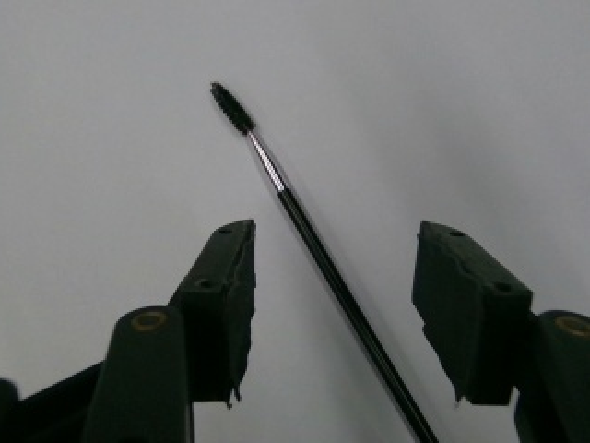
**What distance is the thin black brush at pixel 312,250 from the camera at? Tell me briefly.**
Close to 15.7cm.

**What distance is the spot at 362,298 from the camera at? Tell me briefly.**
Close to 15.4cm.

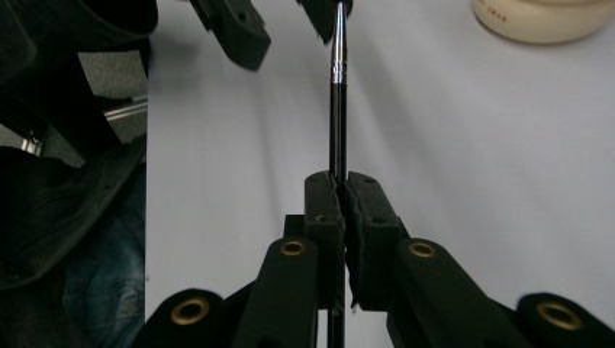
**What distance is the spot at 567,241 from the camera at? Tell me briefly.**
Close to 17.4cm.

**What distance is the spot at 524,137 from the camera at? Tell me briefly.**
Close to 20.8cm.

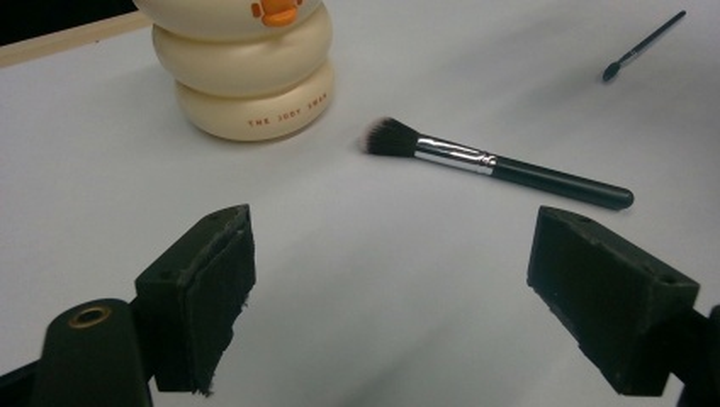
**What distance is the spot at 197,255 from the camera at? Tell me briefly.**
Close to 7.1cm.

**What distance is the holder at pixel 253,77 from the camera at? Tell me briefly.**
Close to 19.2cm.

